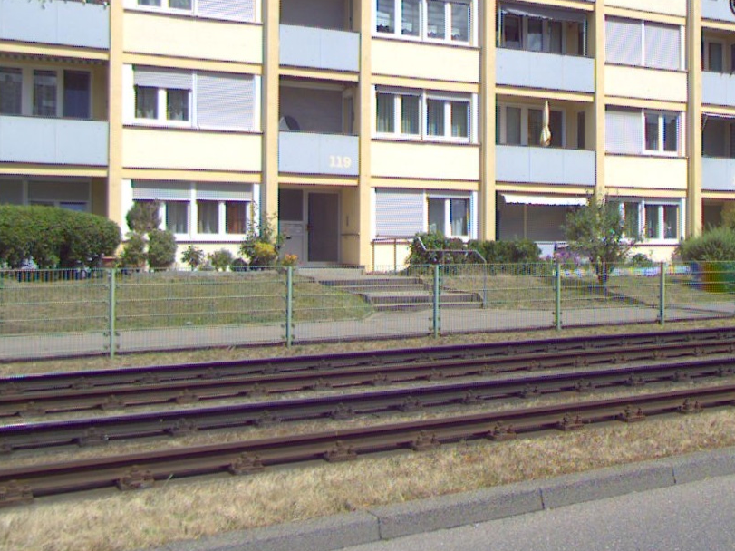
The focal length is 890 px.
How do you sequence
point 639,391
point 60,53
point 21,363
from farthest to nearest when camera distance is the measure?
point 60,53, point 21,363, point 639,391

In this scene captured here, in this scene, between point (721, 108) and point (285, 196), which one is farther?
point (721, 108)

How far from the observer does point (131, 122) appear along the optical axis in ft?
69.6

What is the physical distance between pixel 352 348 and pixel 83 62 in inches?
518

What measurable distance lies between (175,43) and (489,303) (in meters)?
9.84

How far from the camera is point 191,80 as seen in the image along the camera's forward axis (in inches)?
859

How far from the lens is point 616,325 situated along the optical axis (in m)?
14.0

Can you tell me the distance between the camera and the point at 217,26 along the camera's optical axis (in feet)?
71.8

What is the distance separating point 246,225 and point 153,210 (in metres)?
2.26

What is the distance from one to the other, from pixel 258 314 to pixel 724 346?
765 cm

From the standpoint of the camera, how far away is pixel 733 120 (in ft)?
95.2

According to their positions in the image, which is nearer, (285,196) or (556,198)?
(285,196)

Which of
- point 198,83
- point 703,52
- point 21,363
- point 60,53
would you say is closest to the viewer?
point 21,363

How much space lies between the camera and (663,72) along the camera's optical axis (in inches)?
1074

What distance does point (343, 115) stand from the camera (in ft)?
79.3

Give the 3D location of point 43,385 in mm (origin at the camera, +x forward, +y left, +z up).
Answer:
(10003, 3542, -1143)

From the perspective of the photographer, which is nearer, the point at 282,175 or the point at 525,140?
the point at 282,175

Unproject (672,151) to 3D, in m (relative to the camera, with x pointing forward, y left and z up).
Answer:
(27.49, -9.58, 3.74)

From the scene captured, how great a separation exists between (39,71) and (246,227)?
6262 mm

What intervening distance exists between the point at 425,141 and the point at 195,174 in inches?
248

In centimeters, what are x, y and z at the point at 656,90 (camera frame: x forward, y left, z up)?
(2713, -898, 554)

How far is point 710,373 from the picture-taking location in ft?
34.3

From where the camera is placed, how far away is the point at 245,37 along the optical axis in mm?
22150
